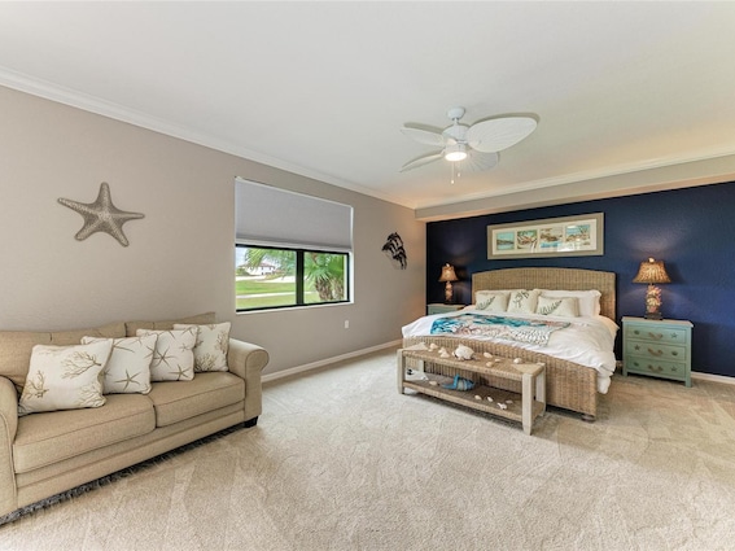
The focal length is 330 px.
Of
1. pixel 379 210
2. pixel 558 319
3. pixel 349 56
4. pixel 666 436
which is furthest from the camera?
pixel 379 210

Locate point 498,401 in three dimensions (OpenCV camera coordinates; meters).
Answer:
(1.20, 1.14, 2.92)

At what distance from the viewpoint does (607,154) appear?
3503mm

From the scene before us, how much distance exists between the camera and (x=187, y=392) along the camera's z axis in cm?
236

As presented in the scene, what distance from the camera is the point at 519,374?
8.60 ft

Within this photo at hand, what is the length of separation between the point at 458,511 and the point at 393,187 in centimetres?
412

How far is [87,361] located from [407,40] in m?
2.76

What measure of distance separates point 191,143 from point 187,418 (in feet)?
8.19

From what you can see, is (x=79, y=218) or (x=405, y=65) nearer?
(x=405, y=65)

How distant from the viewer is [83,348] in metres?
2.18

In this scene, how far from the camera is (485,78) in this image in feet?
7.23

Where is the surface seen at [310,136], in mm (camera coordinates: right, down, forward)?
(-549, -1367, 3241)

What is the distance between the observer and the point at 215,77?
2307 millimetres

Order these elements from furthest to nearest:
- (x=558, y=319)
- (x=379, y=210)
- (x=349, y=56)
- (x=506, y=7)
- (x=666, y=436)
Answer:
(x=379, y=210) → (x=558, y=319) → (x=666, y=436) → (x=349, y=56) → (x=506, y=7)

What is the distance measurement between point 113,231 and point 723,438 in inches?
199

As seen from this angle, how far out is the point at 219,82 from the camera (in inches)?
93.4

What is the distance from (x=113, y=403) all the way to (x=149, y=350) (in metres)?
0.40

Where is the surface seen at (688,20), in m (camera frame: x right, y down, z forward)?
(1.71, -1.35, 1.65)

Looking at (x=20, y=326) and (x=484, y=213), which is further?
(x=484, y=213)

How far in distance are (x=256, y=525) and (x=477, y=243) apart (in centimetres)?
503

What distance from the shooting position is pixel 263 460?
225 centimetres

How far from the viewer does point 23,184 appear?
2.44 metres
